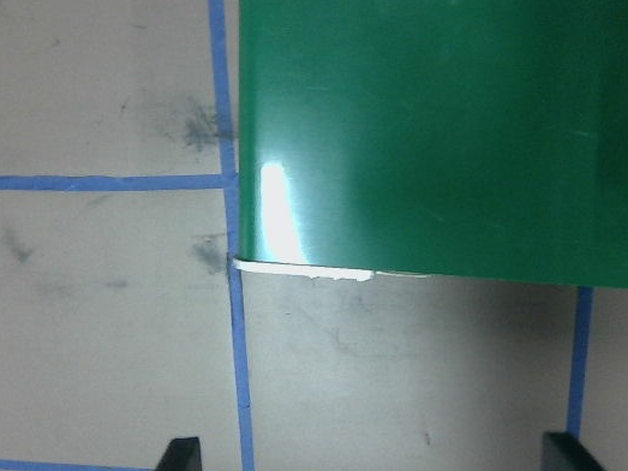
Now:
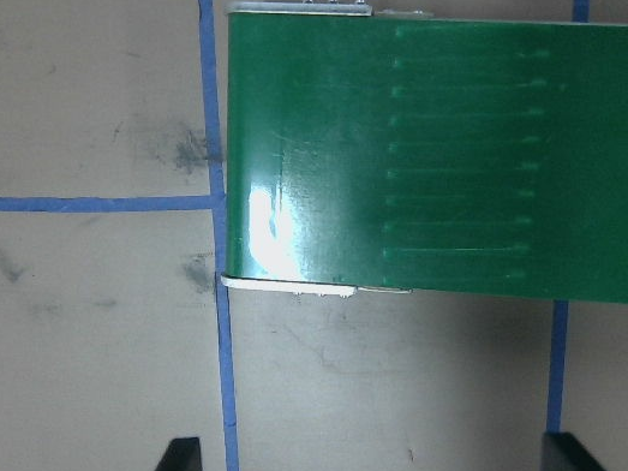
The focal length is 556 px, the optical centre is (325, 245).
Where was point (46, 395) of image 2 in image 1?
[59, 376]
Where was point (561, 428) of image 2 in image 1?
[582, 415]
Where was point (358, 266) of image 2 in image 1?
[373, 249]
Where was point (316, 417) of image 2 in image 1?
[330, 400]
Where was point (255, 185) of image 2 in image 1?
[267, 164]
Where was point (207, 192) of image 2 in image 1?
[218, 171]
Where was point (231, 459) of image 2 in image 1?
[244, 441]
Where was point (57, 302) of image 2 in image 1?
[67, 282]
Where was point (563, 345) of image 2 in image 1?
[587, 329]
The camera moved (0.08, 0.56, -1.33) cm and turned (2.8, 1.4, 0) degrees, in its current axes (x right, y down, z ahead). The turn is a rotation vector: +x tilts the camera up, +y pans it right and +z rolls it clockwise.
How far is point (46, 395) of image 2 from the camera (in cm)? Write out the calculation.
In image 1: (59, 376)
Lens distortion: small
Without the rotation = (59, 376) rotated by (-2.8, -1.4, 0) degrees = (39, 407)
Shift in y = 407 - 395 = 12 px
Pixels from centre = 407 - 245 = 162 px
Depth = (focal length × move down - pixels from centre × move ahead) / shift = (556 × 0.56 - 162 × (-1.33)) / 12 = (311.36 - (-215.46)) / 12 = 526.82 / 12 = 43.9 cm
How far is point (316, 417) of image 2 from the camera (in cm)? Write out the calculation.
In image 1: (330, 400)
Lens distortion: small
Without the rotation = (330, 400) rotated by (-2.8, -1.4, 0) degrees = (316, 430)
Shift in y = 430 - 417 = 13 px
Pixels from centre = 430 - 245 = 185 px
Depth = (focal length × move down - pixels from centre × move ahead) / shift = (556 × 0.56 - 185 × (-1.33)) / 13 = (311.36 - (-246.05)) / 13 = 557.41 / 13 = 42.9 cm
